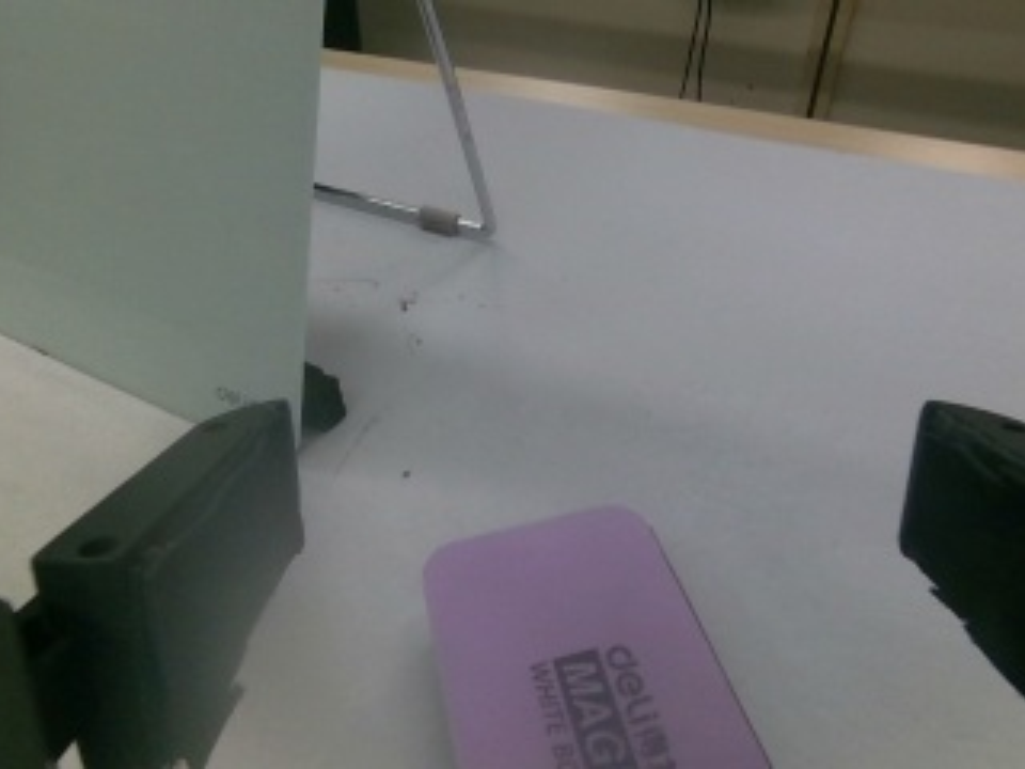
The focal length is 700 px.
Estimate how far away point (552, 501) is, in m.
0.192
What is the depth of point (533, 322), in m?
0.258
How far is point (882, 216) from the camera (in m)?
0.315
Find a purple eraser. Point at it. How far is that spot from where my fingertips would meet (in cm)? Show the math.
Where the fingertips would meet: pixel (591, 437), depth ≈ 11.2 cm
Purple eraser: pixel (587, 687), depth ≈ 12.6 cm
Ahead = object depth - fingertip depth = 12.6 - 11.2 = 1.4 cm
Right of the fingertips ≈ 0.0 cm
Down from the fingertips ≈ 4.6 cm
Distance = sqrt(ahead^2 + right^2 + down^2) = sqrt(1.4^2 + 0.0^2 + 4.6^2) = 4.8 cm
